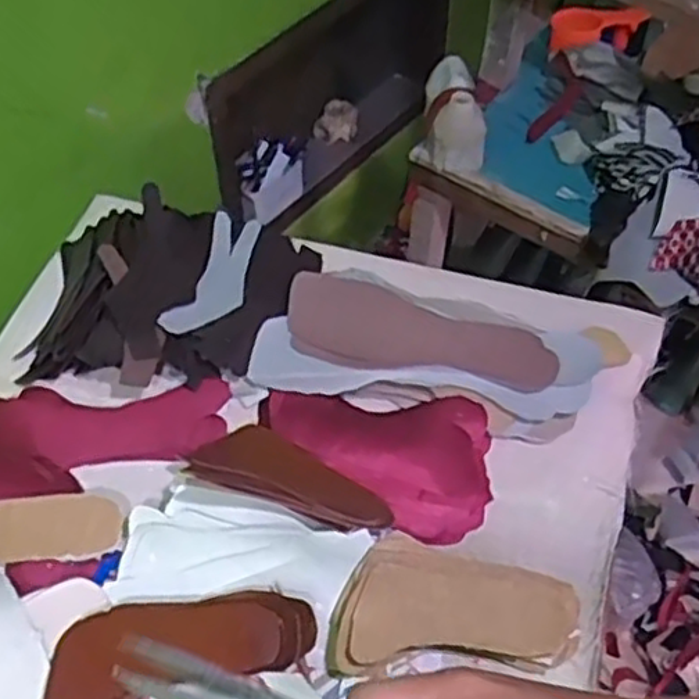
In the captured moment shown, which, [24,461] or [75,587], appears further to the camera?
[24,461]

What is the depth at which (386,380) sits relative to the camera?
0.794m

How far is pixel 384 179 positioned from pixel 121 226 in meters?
1.052

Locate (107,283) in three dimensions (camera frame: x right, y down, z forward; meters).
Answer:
(-0.220, -0.059, 0.807)

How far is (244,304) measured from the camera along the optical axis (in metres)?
0.799

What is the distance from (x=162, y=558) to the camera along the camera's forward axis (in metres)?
0.694

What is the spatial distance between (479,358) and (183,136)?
702 mm

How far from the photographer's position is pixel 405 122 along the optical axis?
1728 millimetres

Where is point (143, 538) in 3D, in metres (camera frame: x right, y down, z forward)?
(-0.167, 0.155, 0.698)

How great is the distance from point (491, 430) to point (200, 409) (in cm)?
26.9

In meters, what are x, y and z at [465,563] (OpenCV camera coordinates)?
(0.094, 0.174, 0.680)

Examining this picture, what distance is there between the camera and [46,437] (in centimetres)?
78.1

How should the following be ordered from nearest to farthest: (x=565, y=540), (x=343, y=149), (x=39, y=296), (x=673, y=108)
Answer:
1. (x=565, y=540)
2. (x=39, y=296)
3. (x=673, y=108)
4. (x=343, y=149)

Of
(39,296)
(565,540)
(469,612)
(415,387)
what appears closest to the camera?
(469,612)

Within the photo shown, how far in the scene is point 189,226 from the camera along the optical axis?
0.864 metres

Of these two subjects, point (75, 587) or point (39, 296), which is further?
point (39, 296)

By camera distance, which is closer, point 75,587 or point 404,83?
point 75,587

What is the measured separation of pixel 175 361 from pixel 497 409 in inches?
11.67

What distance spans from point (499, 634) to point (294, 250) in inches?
17.13

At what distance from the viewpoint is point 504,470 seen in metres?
0.763

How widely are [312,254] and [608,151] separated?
507 millimetres

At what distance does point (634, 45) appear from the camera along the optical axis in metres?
1.339

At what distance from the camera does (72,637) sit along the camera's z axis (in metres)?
0.635
